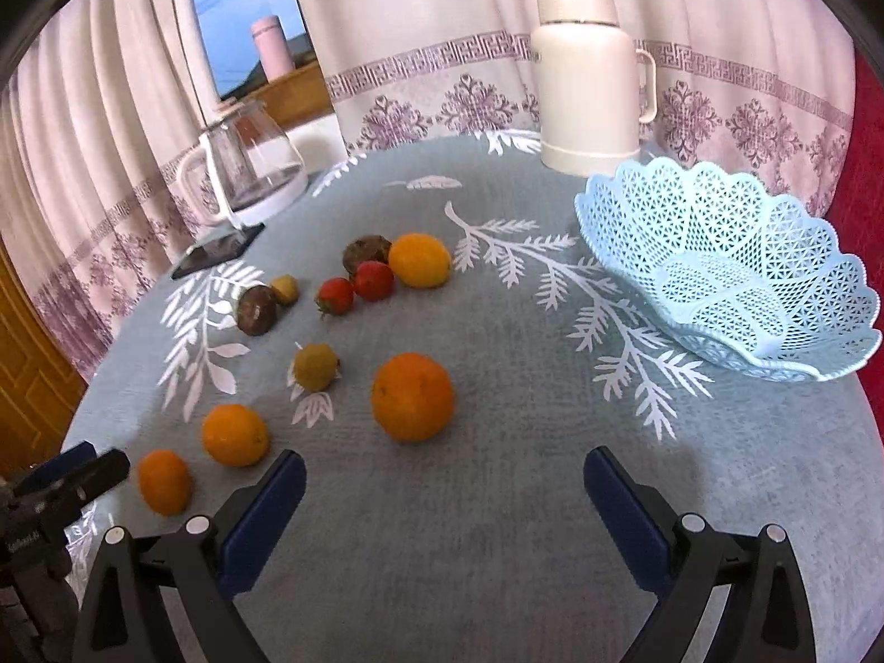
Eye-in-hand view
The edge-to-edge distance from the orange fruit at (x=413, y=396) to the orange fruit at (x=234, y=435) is 67 mm.
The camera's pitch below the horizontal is 43 degrees.
